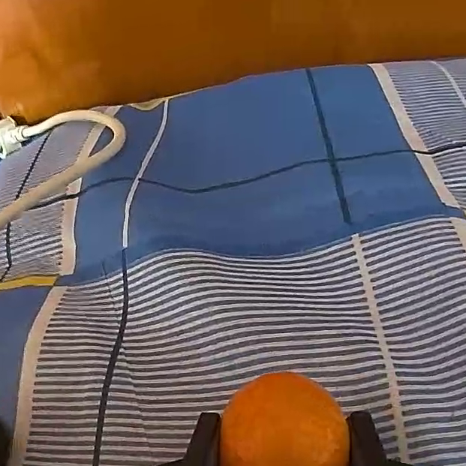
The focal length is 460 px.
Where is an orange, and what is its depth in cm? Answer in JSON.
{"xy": [283, 440], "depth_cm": 9.8}
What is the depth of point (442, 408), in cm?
11.9
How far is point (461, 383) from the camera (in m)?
0.122
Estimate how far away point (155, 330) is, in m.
0.156
